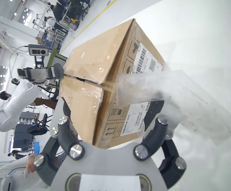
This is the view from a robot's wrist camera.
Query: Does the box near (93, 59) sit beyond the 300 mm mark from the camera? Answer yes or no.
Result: no
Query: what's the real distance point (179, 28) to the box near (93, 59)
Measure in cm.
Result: roughly 25.5 cm
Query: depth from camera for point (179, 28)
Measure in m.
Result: roughly 0.218 m
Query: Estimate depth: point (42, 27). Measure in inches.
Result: roughly 161.8 in
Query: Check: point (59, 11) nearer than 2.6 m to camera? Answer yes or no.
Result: no
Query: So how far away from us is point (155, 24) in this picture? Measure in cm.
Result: roughly 27.6 cm
